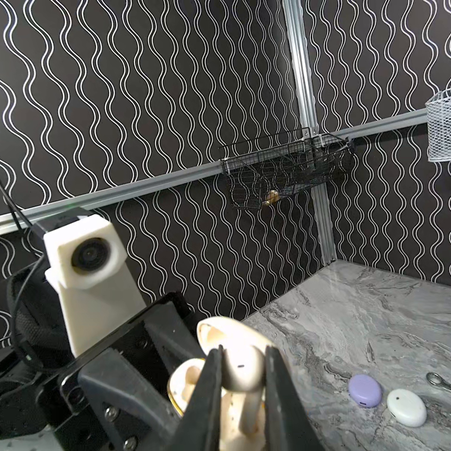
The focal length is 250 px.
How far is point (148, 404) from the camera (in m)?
0.116
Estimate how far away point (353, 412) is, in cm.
39.2
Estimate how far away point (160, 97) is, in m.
0.580
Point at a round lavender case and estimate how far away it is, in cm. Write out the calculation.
Pixel: (365, 389)
Edges: (355, 400), (375, 380)
Apparent size = sqrt((375 - 355)^2 + (400 - 380)^2) = 28 px
Real size ≈ 4.6 cm
Distance from the camera = focal length * real size / apparent size = 250 * 4.6 / 28 = 41.1 cm
